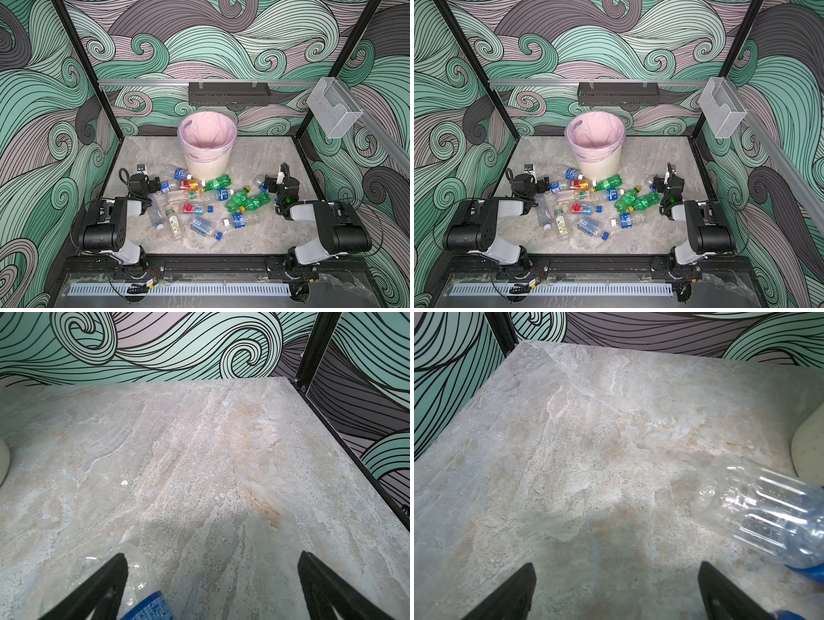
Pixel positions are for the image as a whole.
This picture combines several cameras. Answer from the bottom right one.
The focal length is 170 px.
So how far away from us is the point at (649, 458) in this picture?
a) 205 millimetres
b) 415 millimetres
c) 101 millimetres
a)
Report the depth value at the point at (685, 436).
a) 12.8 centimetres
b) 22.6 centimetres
b)
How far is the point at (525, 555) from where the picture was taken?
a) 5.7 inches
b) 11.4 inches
a)
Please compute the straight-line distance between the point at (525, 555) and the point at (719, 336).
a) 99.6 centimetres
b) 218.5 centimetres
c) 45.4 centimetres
c)
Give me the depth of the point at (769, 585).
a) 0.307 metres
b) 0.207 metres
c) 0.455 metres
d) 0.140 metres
d)
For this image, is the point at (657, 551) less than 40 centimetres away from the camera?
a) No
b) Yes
b)
